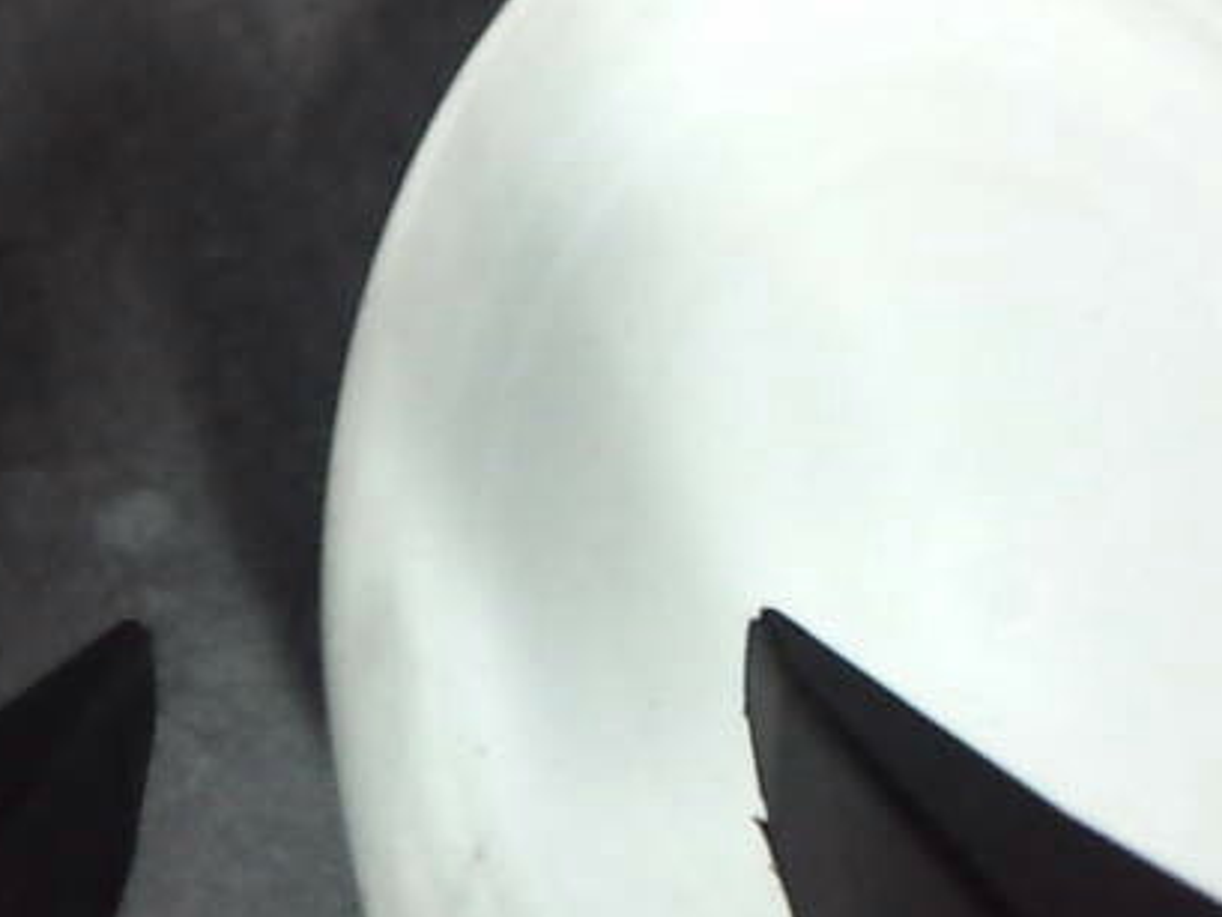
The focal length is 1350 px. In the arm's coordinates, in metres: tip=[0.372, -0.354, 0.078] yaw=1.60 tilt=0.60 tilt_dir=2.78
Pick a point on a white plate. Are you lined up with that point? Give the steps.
White plate: pixel (915, 392)
Going straight down, the gripper lands at: (397, 644)
Offset right in the image: about 0.079 m
Offset up in the image: about 0.034 m
Image right, in the arm's axes = (cos(yaw), sin(yaw)) = (cos(1.60), sin(1.60)) = (-0.029, 1.000)
Image up, in the arm's axes = (-sin(yaw), cos(yaw)) = (-1.000, -0.029)
Move = offset right * image right + offset up * image up = 0.079 * (-0.029, 1.000) + 0.034 * (-1.000, -0.029) = (-0.036, 0.078) m
Target = tip + move = (0.372, -0.354) + (-0.036, 0.078) = (0.336, -0.276) m
Distance to move = sqrt((-0.036)^2 + 0.078^2) = 0.086 m
Lined up (within 0.02 m)? 0.086 >= 0.02, so no
